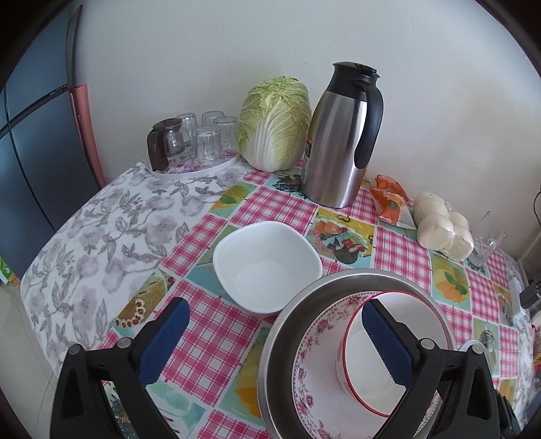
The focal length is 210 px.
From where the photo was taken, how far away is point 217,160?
44.8 cm

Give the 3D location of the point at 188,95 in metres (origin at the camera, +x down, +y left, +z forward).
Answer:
(-0.467, 0.278, 0.518)

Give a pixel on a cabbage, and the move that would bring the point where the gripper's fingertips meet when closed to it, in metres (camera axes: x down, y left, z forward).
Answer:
(274, 121), offset (-0.248, -0.001, 0.208)

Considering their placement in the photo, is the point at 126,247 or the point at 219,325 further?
the point at 126,247

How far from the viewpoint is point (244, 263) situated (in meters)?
0.28

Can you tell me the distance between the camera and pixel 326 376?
169 millimetres

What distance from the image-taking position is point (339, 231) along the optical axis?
0.35m

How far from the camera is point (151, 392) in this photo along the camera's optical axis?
15.6cm

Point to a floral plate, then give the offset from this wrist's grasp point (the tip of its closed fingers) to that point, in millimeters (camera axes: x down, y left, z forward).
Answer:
(314,337), offset (62, -39, 51)

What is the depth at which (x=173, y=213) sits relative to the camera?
0.35m

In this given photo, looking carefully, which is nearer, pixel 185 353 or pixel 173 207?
pixel 185 353

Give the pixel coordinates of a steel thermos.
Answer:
(341,135)

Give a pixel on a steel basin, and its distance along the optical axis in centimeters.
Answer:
[287, 324], 17.8 centimeters

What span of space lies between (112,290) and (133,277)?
0.135ft

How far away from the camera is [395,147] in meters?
0.42

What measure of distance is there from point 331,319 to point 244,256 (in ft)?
0.45

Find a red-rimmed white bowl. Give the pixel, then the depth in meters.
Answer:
(405,304), 0.160 meters

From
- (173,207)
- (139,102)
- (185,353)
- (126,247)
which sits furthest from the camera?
(139,102)

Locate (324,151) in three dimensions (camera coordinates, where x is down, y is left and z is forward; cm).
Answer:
(-15.0, -8.8, 33.0)

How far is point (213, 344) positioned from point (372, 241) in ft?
0.98

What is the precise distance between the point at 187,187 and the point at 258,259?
24.2 cm

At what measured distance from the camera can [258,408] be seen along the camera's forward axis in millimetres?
165

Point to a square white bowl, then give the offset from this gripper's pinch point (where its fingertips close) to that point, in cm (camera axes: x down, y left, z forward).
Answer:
[267, 263], offset (0.1, 0.9, 15.8)
